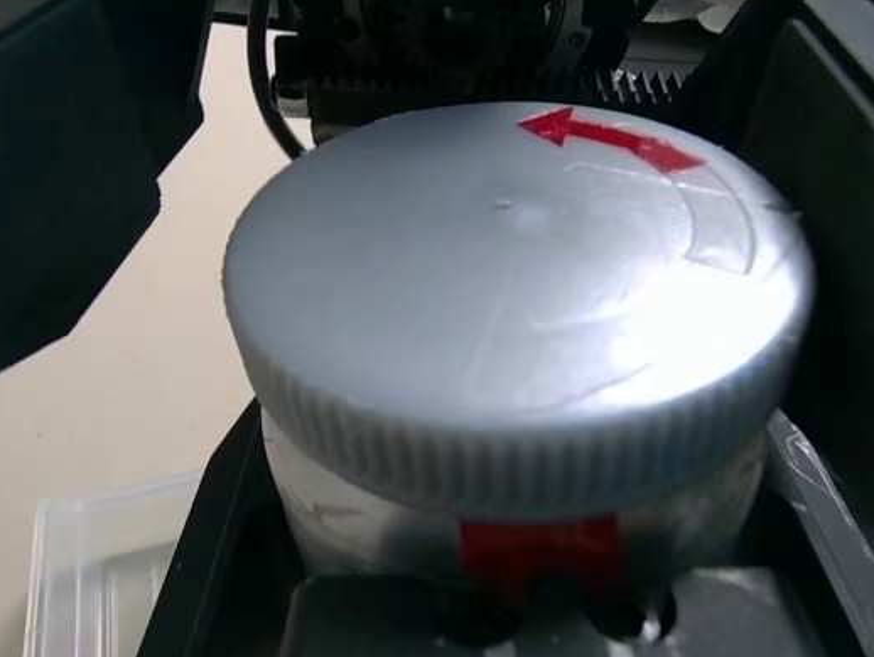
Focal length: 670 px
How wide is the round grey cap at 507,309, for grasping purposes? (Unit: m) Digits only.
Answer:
0.055
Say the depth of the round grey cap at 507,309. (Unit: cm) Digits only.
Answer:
6.1
